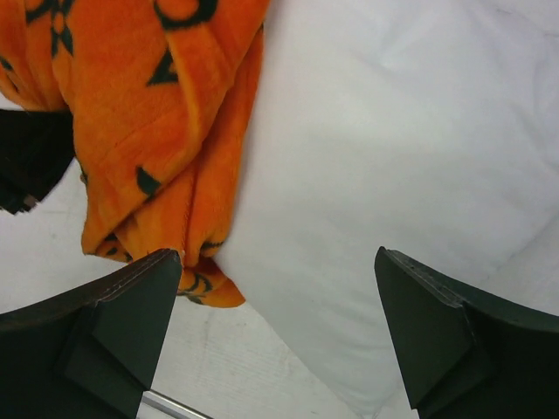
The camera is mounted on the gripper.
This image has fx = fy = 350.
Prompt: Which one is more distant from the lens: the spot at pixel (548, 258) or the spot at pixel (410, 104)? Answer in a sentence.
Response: Looking at the spot at pixel (548, 258) and the spot at pixel (410, 104), the one further back is the spot at pixel (548, 258).

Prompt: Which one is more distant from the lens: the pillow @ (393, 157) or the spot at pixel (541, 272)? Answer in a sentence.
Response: Looking at the pillow @ (393, 157) and the spot at pixel (541, 272), the one further back is the spot at pixel (541, 272).

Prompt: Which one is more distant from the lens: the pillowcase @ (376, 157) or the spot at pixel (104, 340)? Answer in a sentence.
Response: Looking at the pillowcase @ (376, 157) and the spot at pixel (104, 340), the one further back is the pillowcase @ (376, 157).

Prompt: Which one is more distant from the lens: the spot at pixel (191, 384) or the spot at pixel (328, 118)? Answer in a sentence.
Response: Looking at the spot at pixel (191, 384) and the spot at pixel (328, 118), the one further back is the spot at pixel (191, 384).

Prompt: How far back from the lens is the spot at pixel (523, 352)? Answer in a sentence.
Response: Looking through the camera, the spot at pixel (523, 352) is about 61 mm away.

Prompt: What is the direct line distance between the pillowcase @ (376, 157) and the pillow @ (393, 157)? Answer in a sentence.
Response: The actual distance between the pillowcase @ (376, 157) and the pillow @ (393, 157) is close to 10 mm.

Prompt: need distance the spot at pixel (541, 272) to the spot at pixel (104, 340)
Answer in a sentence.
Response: Going straight from the spot at pixel (541, 272) to the spot at pixel (104, 340) covers 382 mm.

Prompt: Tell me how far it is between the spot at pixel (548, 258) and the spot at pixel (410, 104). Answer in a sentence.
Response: Between the spot at pixel (548, 258) and the spot at pixel (410, 104), the distance is 242 mm.

